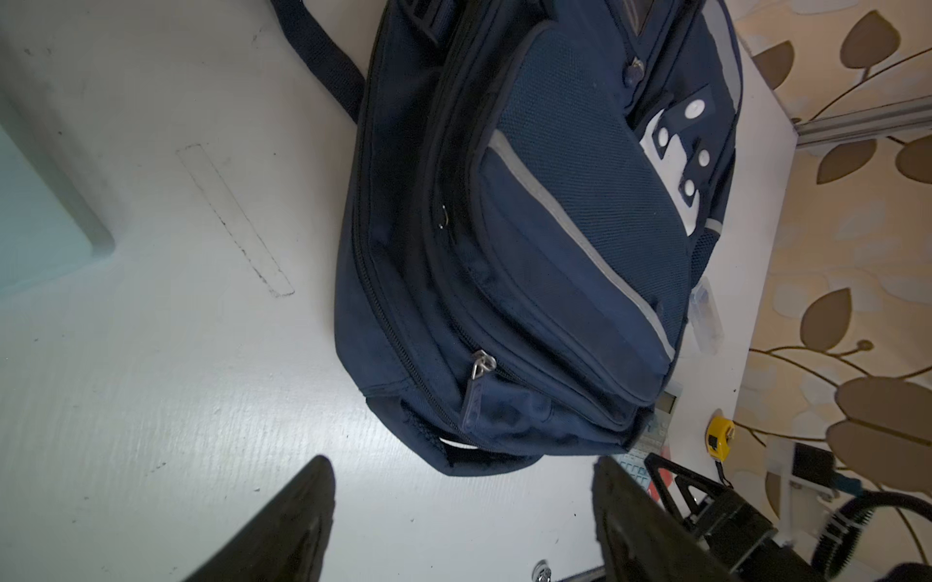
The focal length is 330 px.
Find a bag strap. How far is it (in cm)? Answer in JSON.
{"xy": [315, 47], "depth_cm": 19.9}
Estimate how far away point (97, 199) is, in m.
0.16
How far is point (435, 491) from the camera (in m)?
0.28
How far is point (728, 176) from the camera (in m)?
0.34
